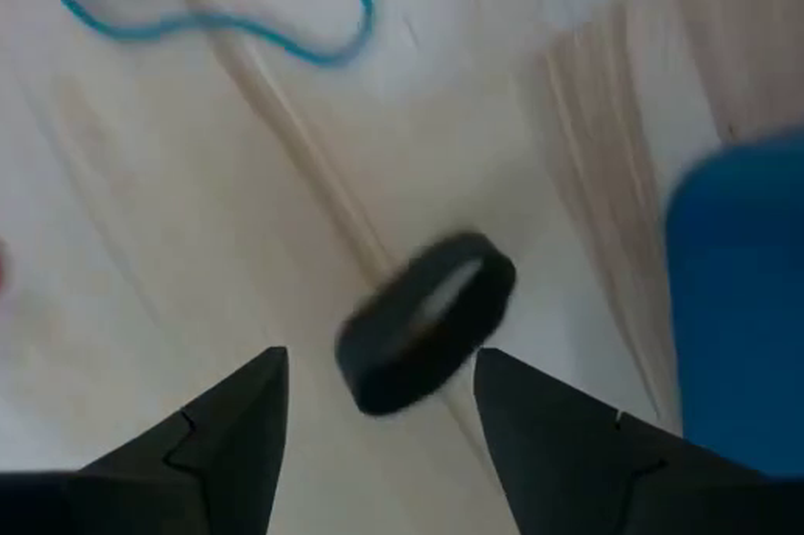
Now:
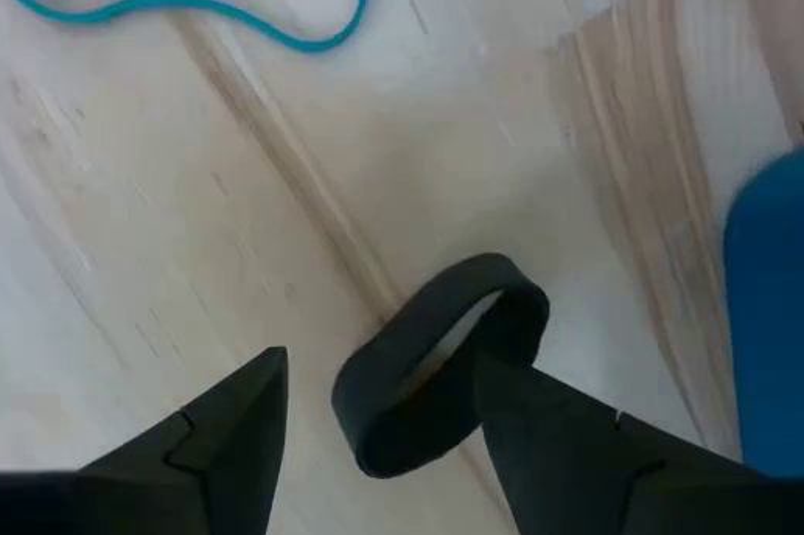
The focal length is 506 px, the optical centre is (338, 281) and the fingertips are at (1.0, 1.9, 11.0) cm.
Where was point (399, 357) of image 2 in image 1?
[393, 319]
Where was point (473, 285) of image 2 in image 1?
[455, 257]
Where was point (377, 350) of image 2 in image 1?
[373, 311]
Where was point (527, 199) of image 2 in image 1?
[500, 184]
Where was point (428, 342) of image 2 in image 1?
[416, 303]
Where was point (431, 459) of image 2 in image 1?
[419, 399]
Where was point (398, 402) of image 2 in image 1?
[391, 354]
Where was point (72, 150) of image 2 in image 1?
[124, 146]
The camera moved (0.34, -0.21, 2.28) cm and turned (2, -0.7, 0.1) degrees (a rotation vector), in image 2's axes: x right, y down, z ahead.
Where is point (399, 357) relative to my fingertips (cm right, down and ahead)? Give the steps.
Match in image 1: (393, 319)
Lens distortion: small
Corrected for the turn = (393, 319) rotated by (-2, 0.7, -0.1) degrees = (400, 337)
Disparity in y = 337 - 357 = -20 px
Pixels from centre = 337 - 281 = 56 px
Depth = (focal length * move down - pixels from centre * move ahead) / disparity = (506 * (-0.21) - 56 * 2.28) / (-20) = (-106.26 - 127.68) / (-20) = -233.94 / (-20) = 11.7 cm
Right of the camera = (x - centre x) * depth / focal length = (399 - 338) * 11.7 / 506 = 1.4 cm
Down from the camera = (y - centre y) * depth / focal length = (357 - 281) * 11.7 / 506 = 1.8 cm
From the fingertips = (right, down, depth) - fingertips = (1.4, 1.8, 11.7) - (1.0, 1.9, 11.0) = (0.4, -0.1, 0.7) cm
Would closing now pinch that exact spot? maybe
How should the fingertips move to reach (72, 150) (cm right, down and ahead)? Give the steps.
Match in image 1: (124, 146)
Lens distortion: small
Corrected for the turn = (124, 146) rotated by (-2, 0.7, -0.1) degrees = (133, 166)
Disparity in x = 133 - 72 = 61 px
Pixels from centre = 133 - 338 = -205 px
Depth = (focal length * move right - pixels from centre * move ahead) / disparity = (506 * 0.34 - (-205) * 2.28) / 61 = (172.04 - (-467.4)) / 61 = 639.44 / 61 = 10.5 cm
Right of the camera = (x - centre x) * depth / focal length = (72 - 338) * 10.5 / 506 = -5.5 cm
Down from the camera = (y - centre y) * depth / focal length = (150 - 281) * 10.5 / 506 = -2.7 cm
From the fingertips = (right, down, depth) - fingertips = (-5.5, -2.7, 10.5) - (1.0, 1.9, 11.0) = (-6.5, -4.6, -0.5) cm
Would closing now pinch that exact spot? no
